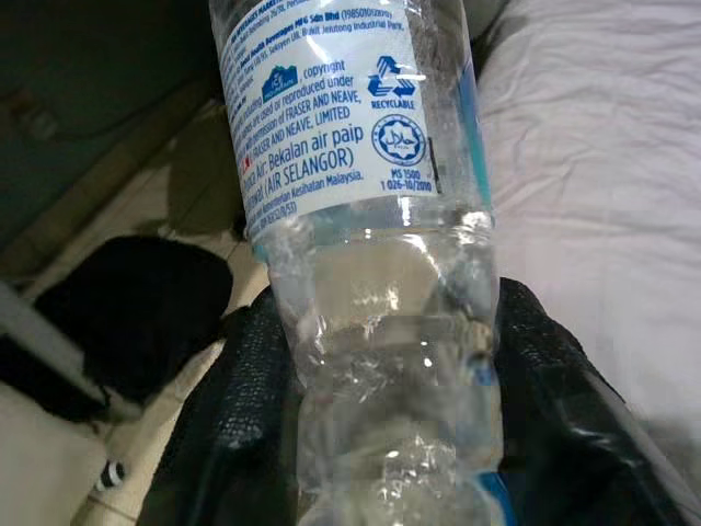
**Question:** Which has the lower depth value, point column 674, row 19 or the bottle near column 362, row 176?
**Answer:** bottle near column 362, row 176

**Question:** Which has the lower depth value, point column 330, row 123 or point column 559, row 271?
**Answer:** point column 330, row 123

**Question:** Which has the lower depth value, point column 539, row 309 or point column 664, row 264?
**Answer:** point column 539, row 309

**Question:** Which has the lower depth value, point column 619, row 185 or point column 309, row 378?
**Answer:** point column 309, row 378

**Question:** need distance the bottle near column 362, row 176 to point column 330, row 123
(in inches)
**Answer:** 0.4

